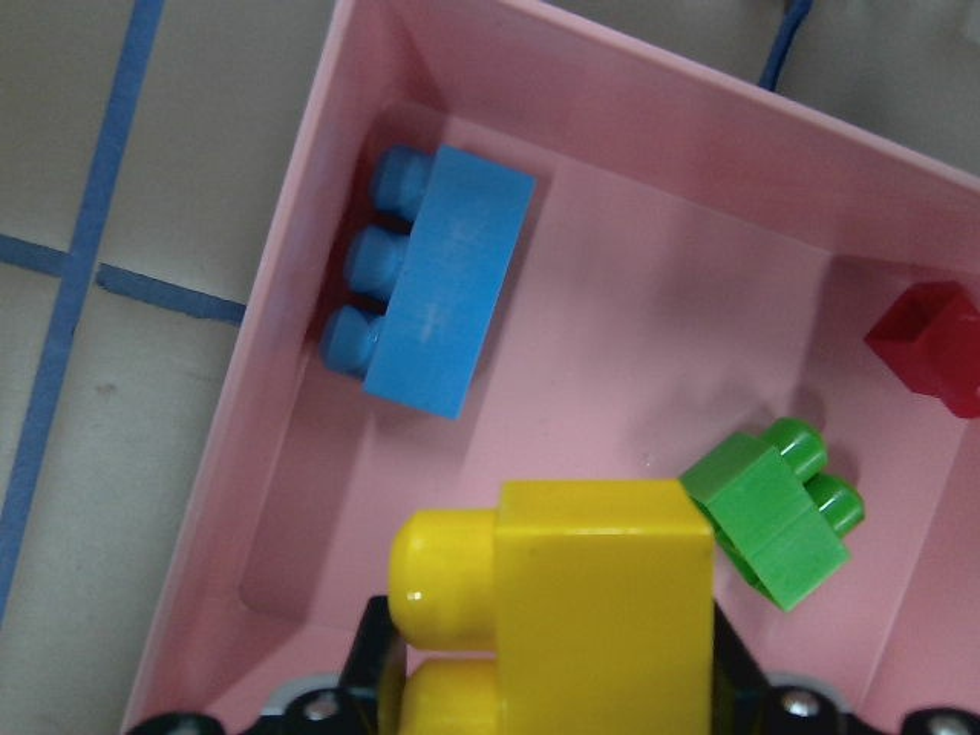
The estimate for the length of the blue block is 9.4 cm.
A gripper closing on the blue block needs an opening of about 5.6 cm.
